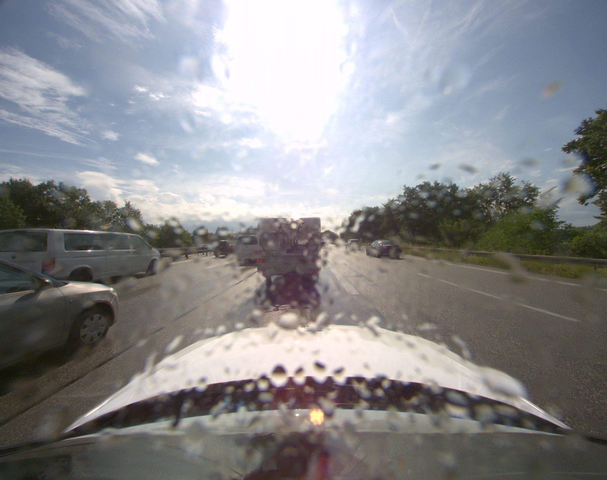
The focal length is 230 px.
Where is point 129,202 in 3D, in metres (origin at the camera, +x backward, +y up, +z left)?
(-47.13, 7.46, 36.98)

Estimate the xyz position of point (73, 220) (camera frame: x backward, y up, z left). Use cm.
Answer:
(-3331, 267, 3430)

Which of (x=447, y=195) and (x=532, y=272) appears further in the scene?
(x=447, y=195)

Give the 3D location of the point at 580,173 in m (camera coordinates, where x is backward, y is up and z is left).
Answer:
(-14.60, 4.14, -17.51)

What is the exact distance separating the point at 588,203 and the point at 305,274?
1879cm

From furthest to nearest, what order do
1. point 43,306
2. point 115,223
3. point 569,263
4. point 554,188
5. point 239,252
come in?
point 115,223, point 554,188, point 239,252, point 569,263, point 43,306

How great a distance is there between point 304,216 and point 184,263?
40.4 feet

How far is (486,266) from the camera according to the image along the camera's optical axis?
12.3 meters

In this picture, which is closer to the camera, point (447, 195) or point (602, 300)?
point (602, 300)

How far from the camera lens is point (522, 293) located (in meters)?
6.22

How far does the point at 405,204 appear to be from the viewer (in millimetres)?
30501

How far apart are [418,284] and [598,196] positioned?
1654 cm

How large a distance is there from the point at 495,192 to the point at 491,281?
26761 millimetres

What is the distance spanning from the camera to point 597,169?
1404cm

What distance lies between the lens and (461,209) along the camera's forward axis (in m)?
26.6

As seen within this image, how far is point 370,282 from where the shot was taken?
7.98 m

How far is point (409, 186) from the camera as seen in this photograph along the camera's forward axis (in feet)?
103

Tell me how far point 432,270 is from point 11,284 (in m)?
12.6

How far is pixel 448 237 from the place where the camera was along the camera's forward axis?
71.5 feet

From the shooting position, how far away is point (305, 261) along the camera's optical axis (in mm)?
7464

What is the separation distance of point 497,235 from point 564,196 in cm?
1831

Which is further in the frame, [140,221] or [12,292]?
[140,221]

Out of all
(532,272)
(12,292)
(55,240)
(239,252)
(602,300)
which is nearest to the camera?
(12,292)
